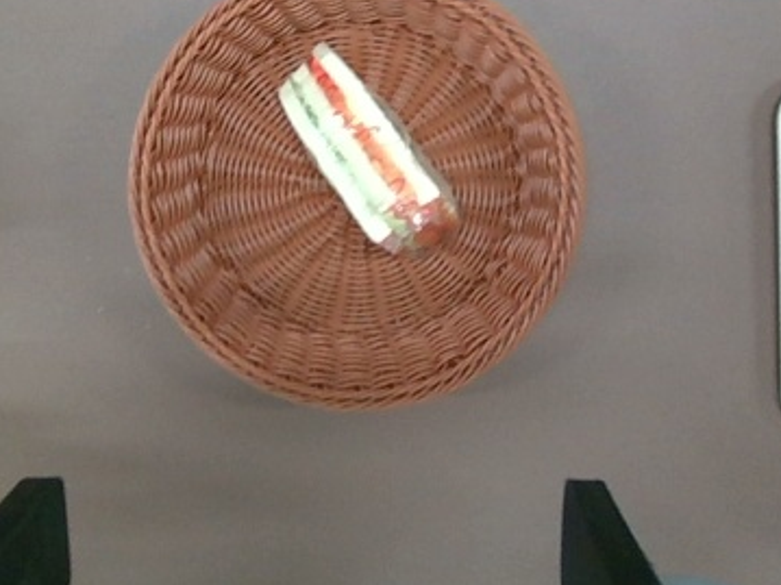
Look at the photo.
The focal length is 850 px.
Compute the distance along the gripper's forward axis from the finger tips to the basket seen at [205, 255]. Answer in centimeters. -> 42.3 centimeters more.
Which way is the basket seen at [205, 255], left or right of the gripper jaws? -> Confirmed: left.
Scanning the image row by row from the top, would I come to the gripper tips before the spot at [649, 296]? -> No.
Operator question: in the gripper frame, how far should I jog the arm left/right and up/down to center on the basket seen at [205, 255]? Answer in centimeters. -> You'd move 11.0 centimeters to the left and 4.1 centimeters down.
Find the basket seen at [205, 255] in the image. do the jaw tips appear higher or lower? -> The jaw tips are lower in the image.
